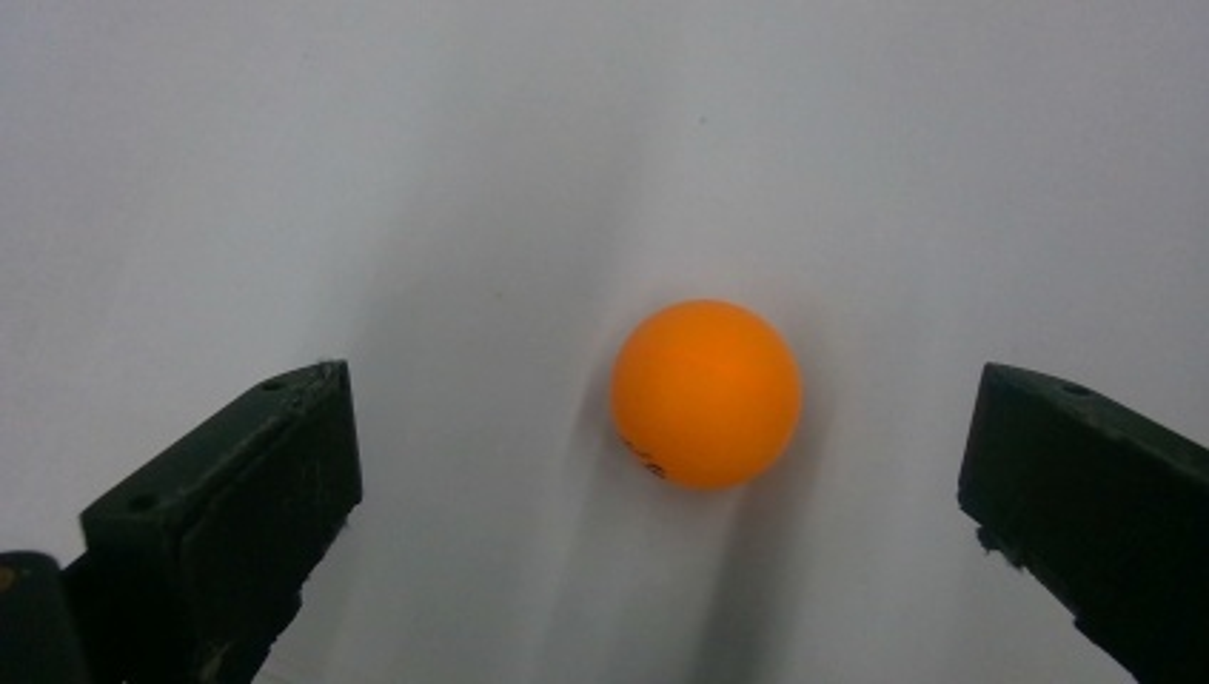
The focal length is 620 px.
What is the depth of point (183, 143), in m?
0.189
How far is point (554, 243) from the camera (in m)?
0.164
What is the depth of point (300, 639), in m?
0.151
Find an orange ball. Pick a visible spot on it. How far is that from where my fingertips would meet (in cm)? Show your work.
Where the fingertips would meet: at (660, 377), depth ≈ 11.2 cm
Orange ball: at (708, 386), depth ≈ 11.5 cm
Ahead = object depth - fingertip depth = 11.5 - 11.2 = 0.3 cm
Right of the fingertips ≈ 0.9 cm
Down from the fingertips ≈ 0.2 cm
Total distance = sqrt(ahead^2 + right^2 + down^2) = sqrt(0.3^2 + 0.9^2 + 0.2^2) = 1.0 cm
